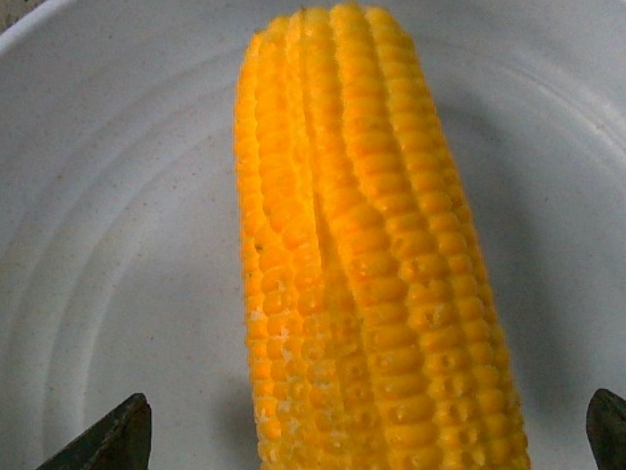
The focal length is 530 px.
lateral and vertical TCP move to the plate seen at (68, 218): Left by 6 cm and up by 3 cm
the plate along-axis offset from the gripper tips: 3 cm
